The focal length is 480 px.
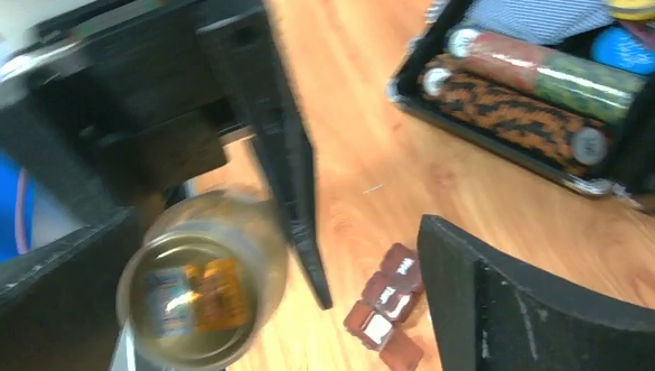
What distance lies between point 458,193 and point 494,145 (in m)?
0.057

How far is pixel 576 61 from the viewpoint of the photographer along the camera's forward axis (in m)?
0.377

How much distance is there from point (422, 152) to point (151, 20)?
353 millimetres

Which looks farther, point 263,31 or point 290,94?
point 290,94

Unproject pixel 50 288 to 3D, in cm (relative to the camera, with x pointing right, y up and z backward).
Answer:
(-5.6, -2.1, -9.5)

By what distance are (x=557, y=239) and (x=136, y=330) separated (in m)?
0.341

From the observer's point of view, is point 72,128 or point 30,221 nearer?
point 72,128

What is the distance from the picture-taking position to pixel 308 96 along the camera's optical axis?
22.07 inches

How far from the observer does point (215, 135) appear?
20.1cm

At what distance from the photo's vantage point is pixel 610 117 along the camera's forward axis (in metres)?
0.359

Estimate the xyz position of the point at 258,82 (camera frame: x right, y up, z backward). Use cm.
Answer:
(-2.3, 3.4, -15.6)

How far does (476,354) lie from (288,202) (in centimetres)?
9.1

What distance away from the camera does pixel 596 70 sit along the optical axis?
0.367m

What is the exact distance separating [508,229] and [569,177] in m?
0.066

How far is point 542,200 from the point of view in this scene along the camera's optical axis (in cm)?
39.7

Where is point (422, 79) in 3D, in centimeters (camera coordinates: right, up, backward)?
(9.0, 10.1, -45.9)

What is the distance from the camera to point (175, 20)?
144 mm

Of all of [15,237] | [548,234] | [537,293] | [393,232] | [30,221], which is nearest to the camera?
[537,293]

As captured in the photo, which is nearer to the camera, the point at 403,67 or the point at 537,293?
the point at 537,293

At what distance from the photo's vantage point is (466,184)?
0.432 metres

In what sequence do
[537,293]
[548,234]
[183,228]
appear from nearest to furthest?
[537,293] → [183,228] → [548,234]

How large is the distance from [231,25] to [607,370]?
0.122 m

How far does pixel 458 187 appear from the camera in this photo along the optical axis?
43.4 cm
